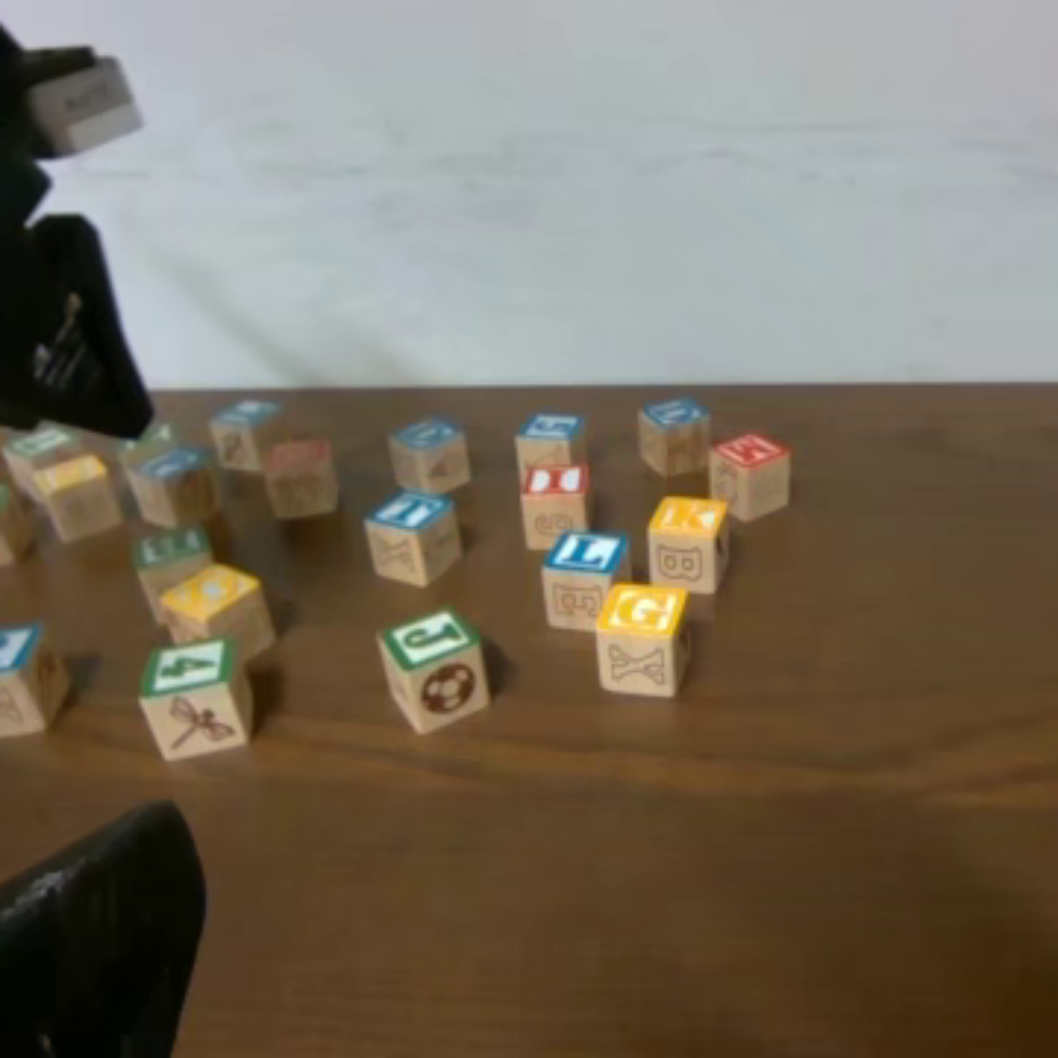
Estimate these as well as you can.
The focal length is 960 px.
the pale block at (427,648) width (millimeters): 36
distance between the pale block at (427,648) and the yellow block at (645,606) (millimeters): 81
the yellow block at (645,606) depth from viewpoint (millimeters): 358
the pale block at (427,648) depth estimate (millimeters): 345
